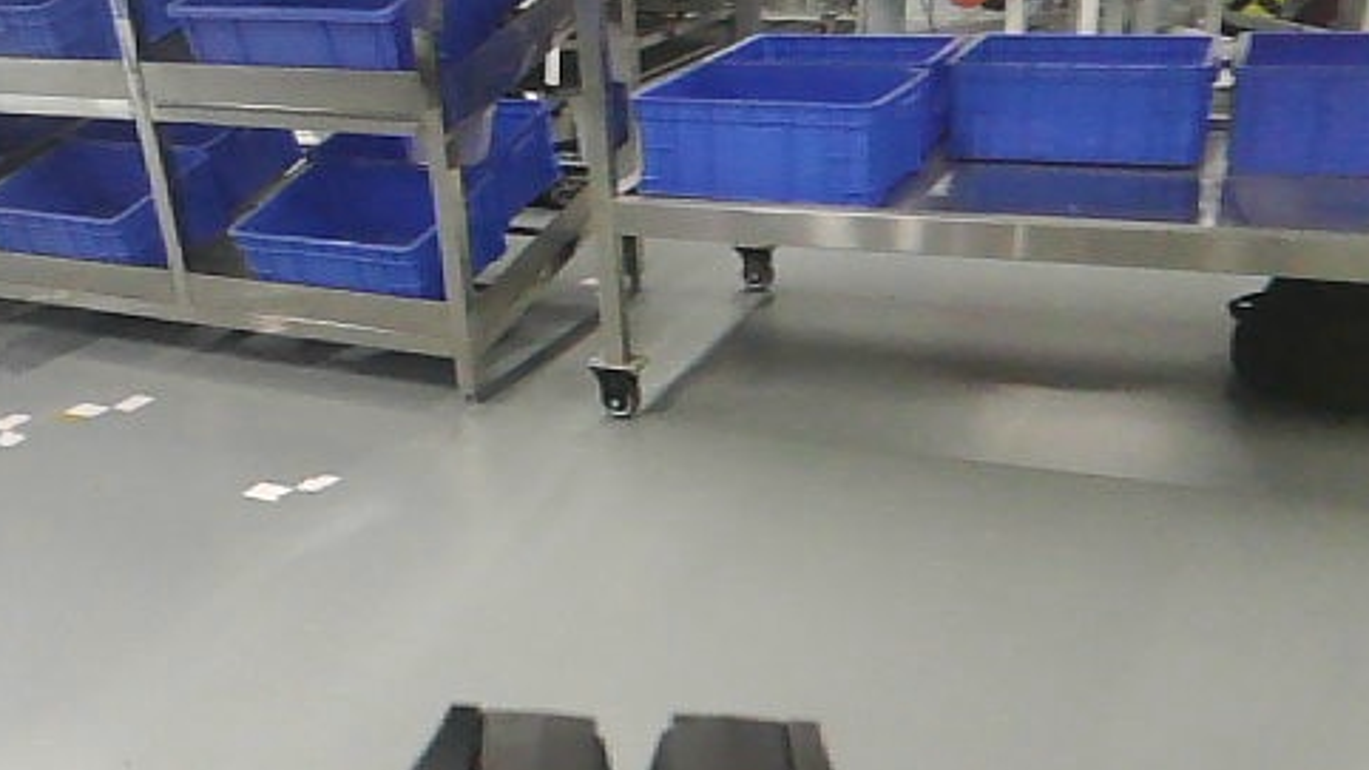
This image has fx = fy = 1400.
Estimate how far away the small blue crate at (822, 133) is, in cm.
225.2
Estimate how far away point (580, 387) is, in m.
2.52
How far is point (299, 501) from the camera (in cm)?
217.8
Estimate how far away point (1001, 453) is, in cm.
217.8
